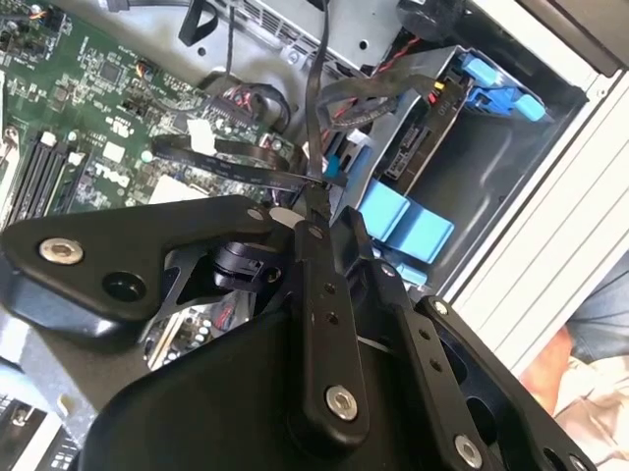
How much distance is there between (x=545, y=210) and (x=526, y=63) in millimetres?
269

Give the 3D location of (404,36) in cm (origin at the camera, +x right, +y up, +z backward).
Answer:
(5.3, 11.6, -22.6)

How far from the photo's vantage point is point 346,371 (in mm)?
71

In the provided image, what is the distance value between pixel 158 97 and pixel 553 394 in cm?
69.4

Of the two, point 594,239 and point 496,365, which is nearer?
point 496,365

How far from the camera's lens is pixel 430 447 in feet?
0.213

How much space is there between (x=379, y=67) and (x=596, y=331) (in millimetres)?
735

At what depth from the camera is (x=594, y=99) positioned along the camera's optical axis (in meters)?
0.181

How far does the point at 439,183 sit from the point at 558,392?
55.8cm

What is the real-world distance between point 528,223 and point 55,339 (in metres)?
0.431

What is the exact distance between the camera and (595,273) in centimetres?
44.1

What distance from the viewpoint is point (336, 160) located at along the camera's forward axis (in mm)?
255

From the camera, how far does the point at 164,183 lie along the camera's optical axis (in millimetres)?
304

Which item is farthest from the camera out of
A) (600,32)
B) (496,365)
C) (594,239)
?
(594,239)

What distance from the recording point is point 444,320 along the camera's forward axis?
0.363ft

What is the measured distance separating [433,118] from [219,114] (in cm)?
17.7

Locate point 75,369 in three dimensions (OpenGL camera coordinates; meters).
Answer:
(-0.039, -0.022, -0.062)

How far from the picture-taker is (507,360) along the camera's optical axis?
469 millimetres

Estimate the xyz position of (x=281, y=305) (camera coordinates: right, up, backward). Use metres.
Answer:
(-0.008, -0.018, -0.096)

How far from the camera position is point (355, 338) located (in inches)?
3.18

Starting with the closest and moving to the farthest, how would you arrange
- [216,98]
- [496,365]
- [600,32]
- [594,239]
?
[496,365], [600,32], [216,98], [594,239]

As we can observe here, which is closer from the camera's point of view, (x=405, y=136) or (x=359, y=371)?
(x=359, y=371)

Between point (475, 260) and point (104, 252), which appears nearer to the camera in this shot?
point (104, 252)
